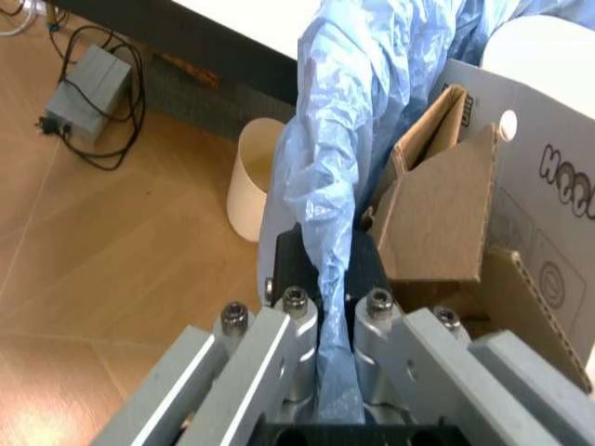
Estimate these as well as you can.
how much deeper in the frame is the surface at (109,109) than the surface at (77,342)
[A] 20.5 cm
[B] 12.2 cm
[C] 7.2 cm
[A] 20.5 cm
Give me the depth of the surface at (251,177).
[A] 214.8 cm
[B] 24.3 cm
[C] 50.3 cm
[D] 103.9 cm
[D] 103.9 cm
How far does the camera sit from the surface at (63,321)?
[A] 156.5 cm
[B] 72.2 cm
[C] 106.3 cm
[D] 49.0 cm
[B] 72.2 cm
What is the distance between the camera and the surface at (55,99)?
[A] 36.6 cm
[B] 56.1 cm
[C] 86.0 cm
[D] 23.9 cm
[C] 86.0 cm
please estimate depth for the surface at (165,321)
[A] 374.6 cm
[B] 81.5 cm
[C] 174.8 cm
[B] 81.5 cm
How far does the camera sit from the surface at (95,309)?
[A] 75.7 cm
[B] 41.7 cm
[A] 75.7 cm
